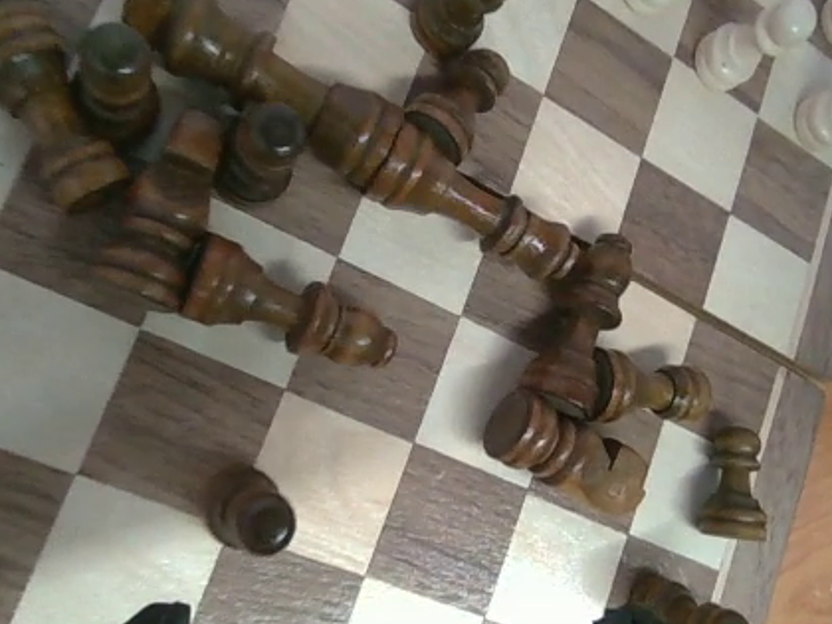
[INFO] the dark pawn located at (x=270, y=135) real width: 1.2 centimetres
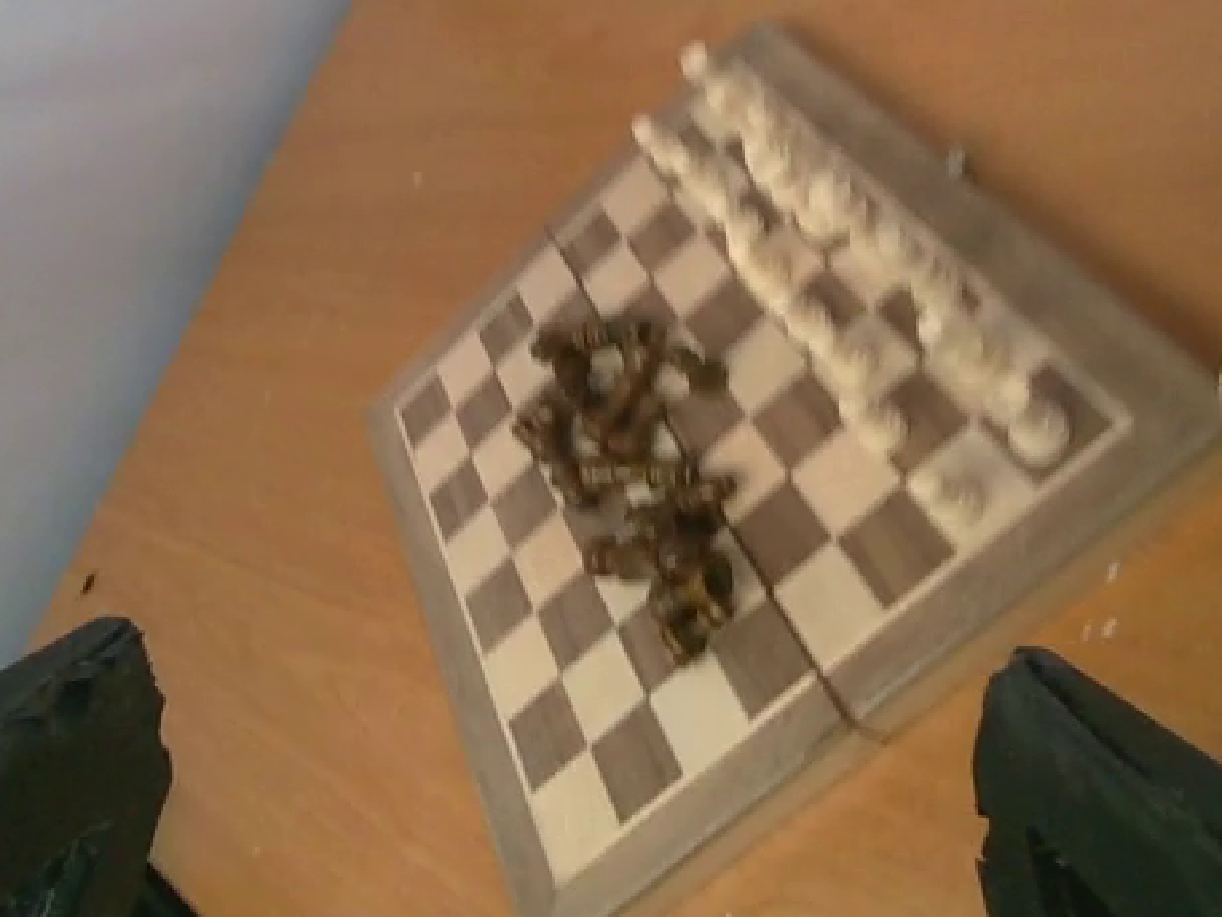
[INFO] the chessboard real width: 28.7 centimetres
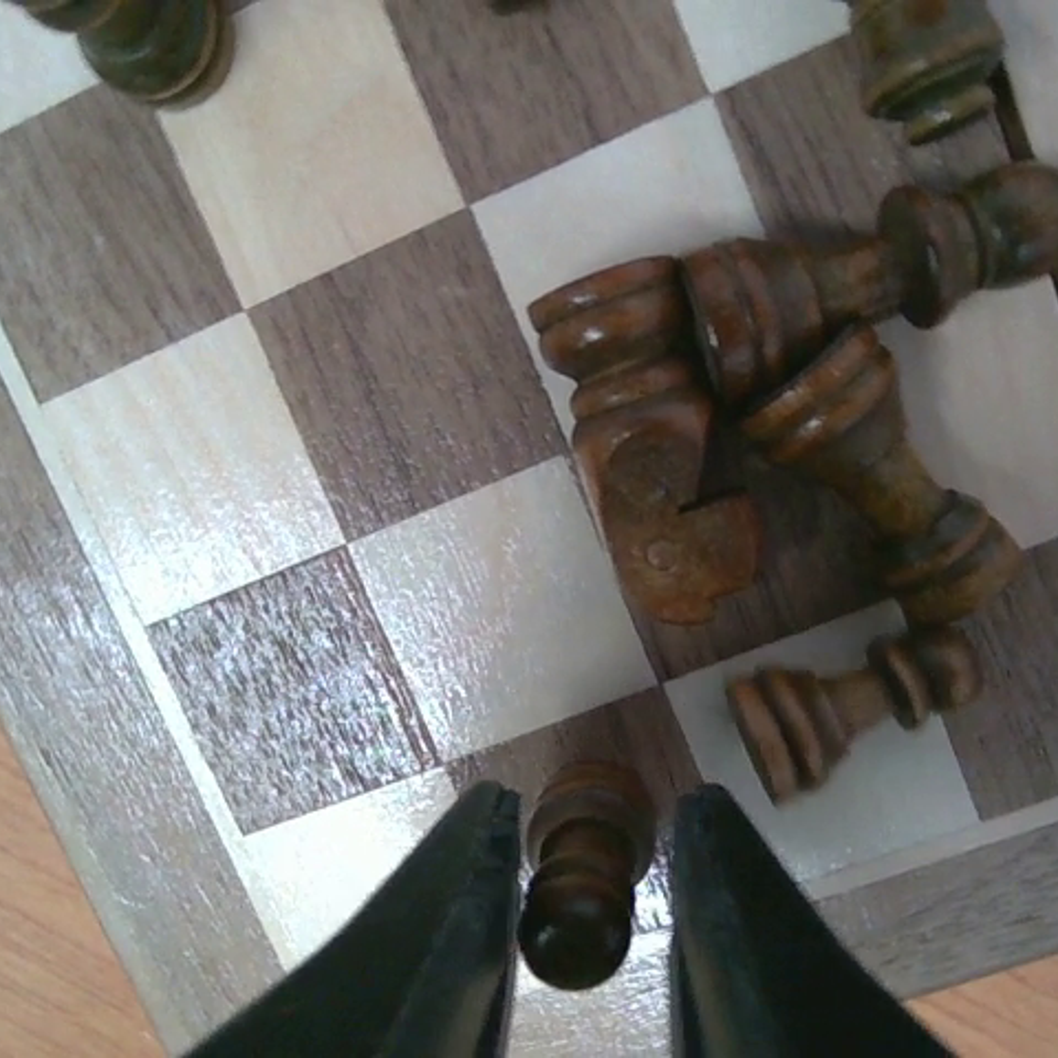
[INFO] the pawn located at (x=591, y=821) real width: 1.1 centimetres
